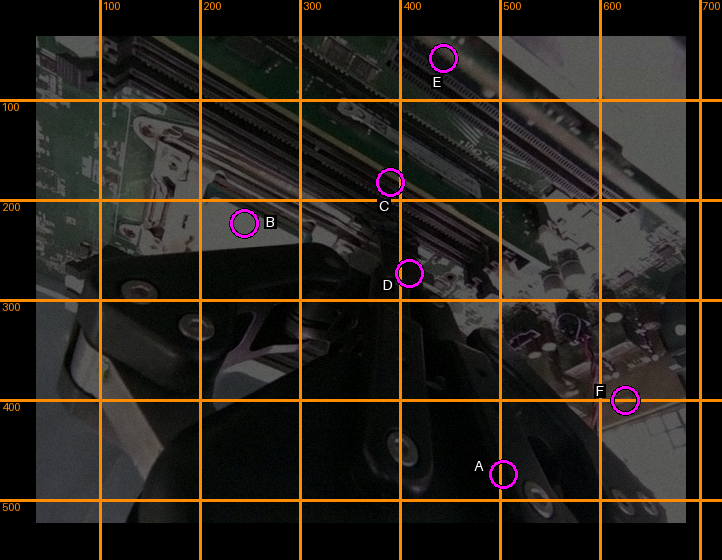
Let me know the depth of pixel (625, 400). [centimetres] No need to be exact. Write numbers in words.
sixteen centimetres

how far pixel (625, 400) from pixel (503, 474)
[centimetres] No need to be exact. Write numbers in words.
thirteen centimetres

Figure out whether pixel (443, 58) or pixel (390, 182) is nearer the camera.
pixel (443, 58)

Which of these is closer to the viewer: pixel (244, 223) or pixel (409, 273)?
pixel (409, 273)

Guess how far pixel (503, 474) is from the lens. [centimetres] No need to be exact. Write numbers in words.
seven centimetres

